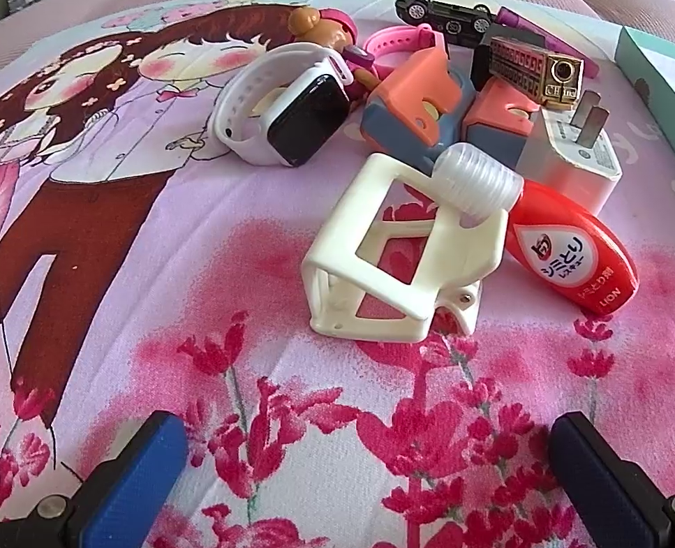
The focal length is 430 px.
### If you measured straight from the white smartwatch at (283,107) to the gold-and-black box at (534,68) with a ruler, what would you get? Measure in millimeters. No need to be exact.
97 millimeters

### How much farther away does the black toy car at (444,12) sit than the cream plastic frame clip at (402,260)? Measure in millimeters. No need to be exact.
105 millimeters

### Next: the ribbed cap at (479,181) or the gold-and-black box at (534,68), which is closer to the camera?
the ribbed cap

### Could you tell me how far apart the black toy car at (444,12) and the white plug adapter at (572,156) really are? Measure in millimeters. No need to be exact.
189 millimeters

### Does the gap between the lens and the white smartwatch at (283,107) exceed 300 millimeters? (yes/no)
no

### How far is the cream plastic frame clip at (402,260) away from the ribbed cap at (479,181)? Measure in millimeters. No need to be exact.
38 millimeters

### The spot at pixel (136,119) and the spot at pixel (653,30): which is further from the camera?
the spot at pixel (653,30)

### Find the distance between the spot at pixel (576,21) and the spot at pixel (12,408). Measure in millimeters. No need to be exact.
481 millimeters

